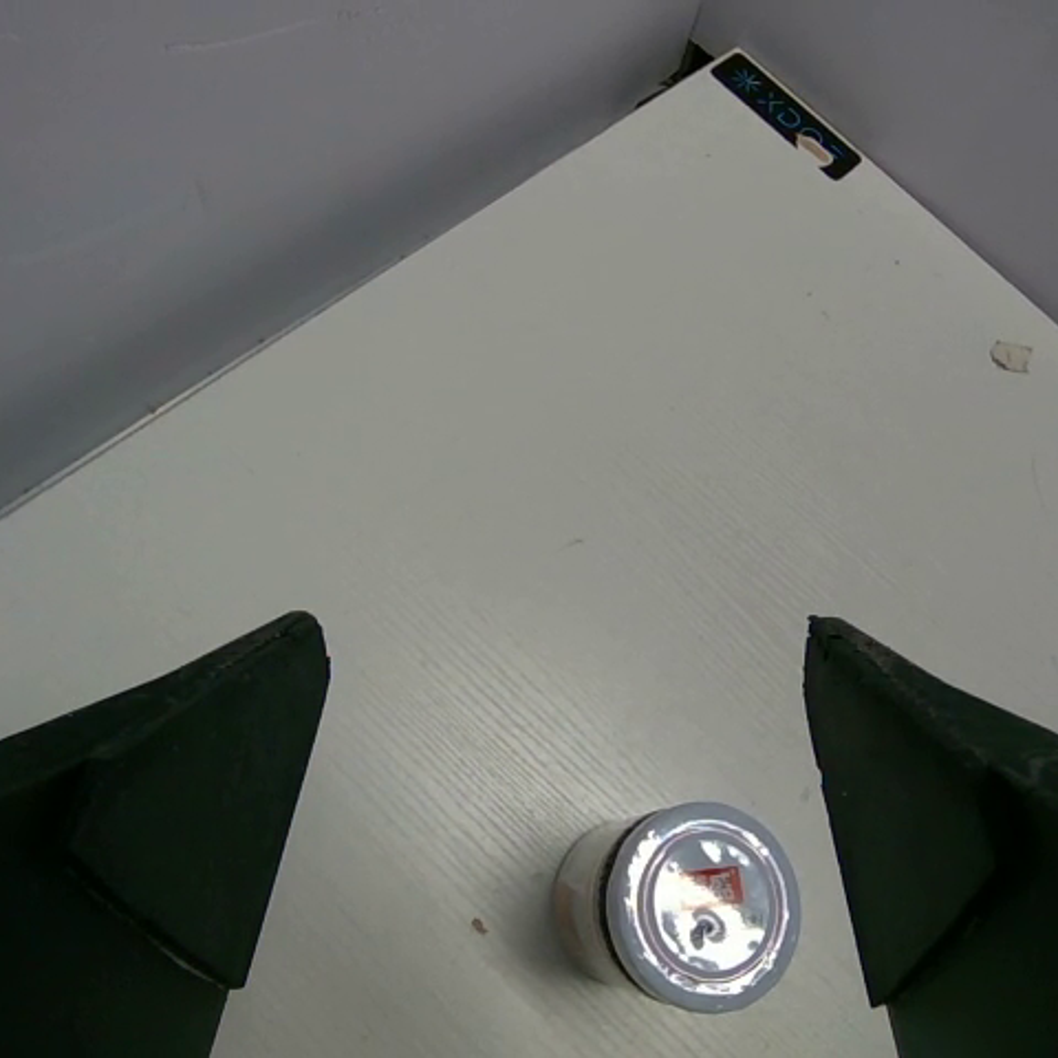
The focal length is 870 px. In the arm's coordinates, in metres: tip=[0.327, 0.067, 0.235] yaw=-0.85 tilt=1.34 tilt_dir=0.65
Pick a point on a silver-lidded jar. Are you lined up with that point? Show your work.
Silver-lidded jar: pixel (675, 898)
Spot straight below the gripper: (419, 809)
Error right in the image ≈ 0.070 m
Error up in the image ≈ -0.036 m
Image right, in the arm's axes = (cos(yaw), sin(yaw)) = (cos(-0.85), sin(-0.85)) = (0.660, -0.751)
Image up, in the arm's axes = (-sin(yaw), cos(yaw)) = (0.751, 0.660)
Move = error right × image right + error up × image up = 0.070 × (0.660, -0.751) + (-0.036) × (0.751, 0.660) = (0.019, -0.076) m
Target = tip + move = (0.327, 0.067) + (0.019, -0.076) = (0.346, -0.009) m
Distance to move = √(0.019² + (-0.076)²) = 0.078 m
Lined up (within 0.02 m)? 0.078 ≥ 0.02, so no
